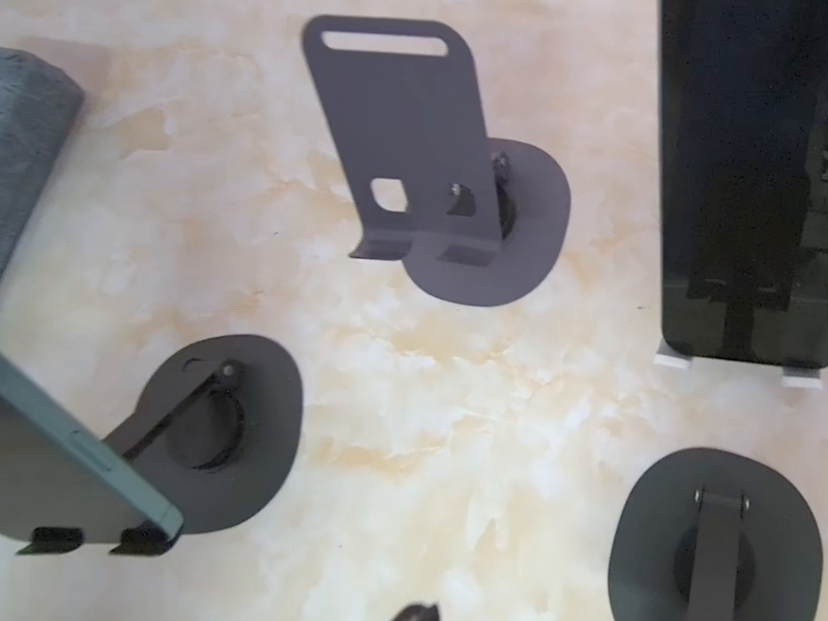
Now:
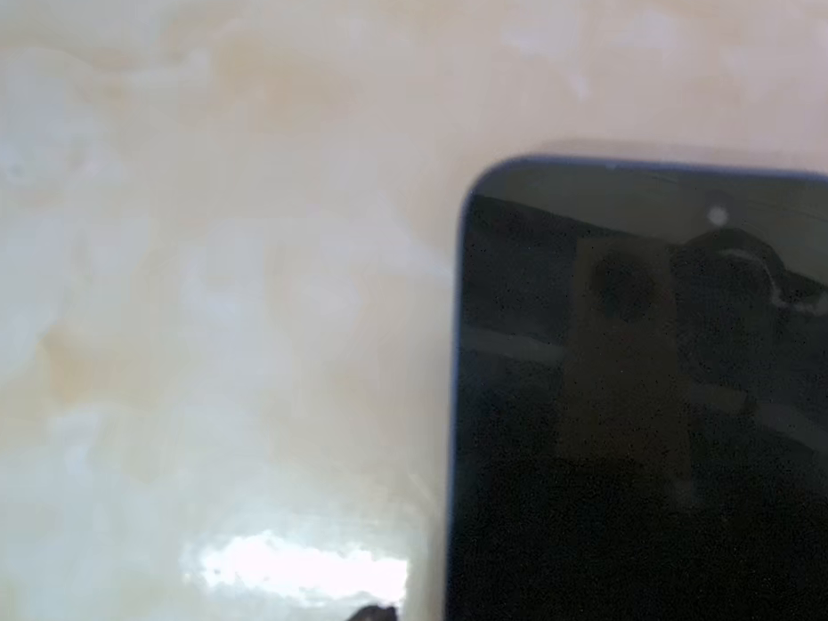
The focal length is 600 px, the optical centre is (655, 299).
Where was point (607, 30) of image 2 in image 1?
out of view
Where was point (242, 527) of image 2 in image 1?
out of view
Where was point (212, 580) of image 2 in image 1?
out of view
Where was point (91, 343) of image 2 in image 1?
out of view
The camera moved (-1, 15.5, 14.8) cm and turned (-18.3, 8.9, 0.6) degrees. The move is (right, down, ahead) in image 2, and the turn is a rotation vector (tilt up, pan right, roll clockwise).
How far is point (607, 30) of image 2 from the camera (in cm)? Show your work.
Match in image 1: out of view, so can't triangulate
Depth by eye ~ 11.0 cm
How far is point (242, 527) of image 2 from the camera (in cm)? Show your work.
Match in image 1: out of view, so can't triangulate
Depth by eye ~ 10.6 cm
